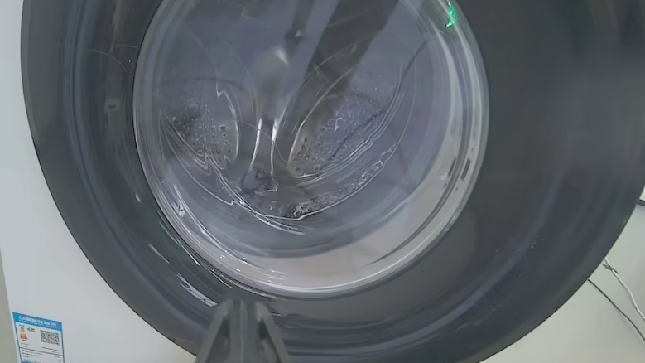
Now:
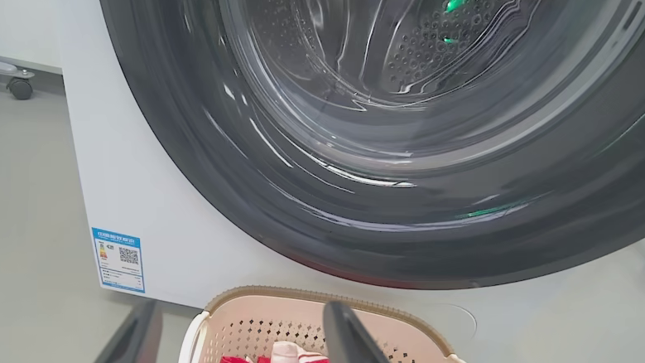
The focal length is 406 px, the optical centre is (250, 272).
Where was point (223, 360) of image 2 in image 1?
out of view
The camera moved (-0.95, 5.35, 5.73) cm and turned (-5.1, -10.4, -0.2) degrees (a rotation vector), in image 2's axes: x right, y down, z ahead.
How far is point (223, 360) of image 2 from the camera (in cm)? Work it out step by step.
In image 1: out of view, so can't triangulate
Depth by eye ≈ 44.3 cm
